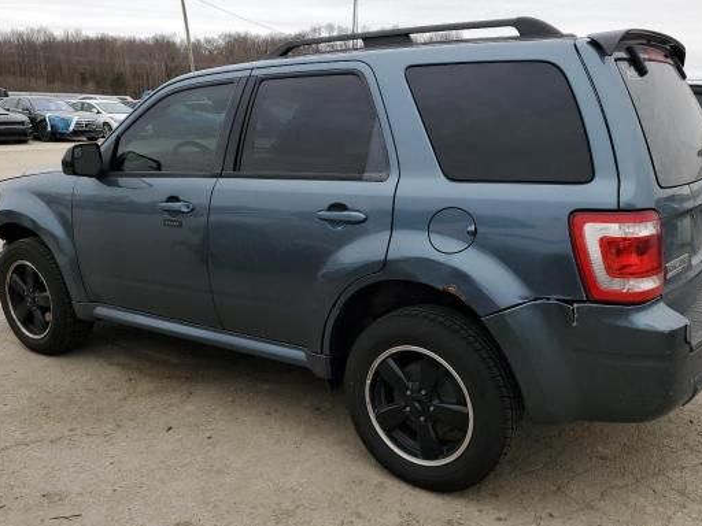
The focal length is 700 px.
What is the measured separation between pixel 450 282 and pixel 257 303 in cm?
111

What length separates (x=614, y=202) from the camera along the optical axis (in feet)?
8.02

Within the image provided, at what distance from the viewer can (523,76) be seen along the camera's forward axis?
2694 millimetres

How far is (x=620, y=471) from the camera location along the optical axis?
3138mm

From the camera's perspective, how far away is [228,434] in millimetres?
3547

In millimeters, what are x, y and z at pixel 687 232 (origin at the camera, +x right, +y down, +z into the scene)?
(1375, -126, 2814)

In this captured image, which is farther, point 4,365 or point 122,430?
point 4,365

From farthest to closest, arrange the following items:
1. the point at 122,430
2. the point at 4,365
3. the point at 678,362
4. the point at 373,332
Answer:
the point at 4,365 → the point at 122,430 → the point at 373,332 → the point at 678,362

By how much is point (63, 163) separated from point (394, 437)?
2549 millimetres

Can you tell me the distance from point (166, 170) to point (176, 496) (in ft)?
5.73

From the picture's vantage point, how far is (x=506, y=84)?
2.73 meters

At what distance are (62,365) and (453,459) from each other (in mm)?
2799

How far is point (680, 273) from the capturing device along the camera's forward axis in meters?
2.73

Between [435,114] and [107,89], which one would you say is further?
[107,89]

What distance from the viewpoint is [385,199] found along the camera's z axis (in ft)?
9.56

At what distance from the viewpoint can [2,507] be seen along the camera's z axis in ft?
9.63

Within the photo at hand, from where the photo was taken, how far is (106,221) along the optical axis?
4.02 metres

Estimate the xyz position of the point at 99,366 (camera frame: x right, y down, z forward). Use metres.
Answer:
(-1.60, 0.66, 4.47)

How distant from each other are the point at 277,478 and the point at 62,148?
23137 mm

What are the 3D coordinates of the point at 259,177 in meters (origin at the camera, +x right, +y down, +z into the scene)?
(-0.44, -0.42, 3.41)

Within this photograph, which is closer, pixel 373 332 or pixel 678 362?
pixel 678 362

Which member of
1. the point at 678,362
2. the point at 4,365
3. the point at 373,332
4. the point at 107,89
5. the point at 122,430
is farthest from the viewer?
the point at 107,89

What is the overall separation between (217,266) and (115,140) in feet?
3.84
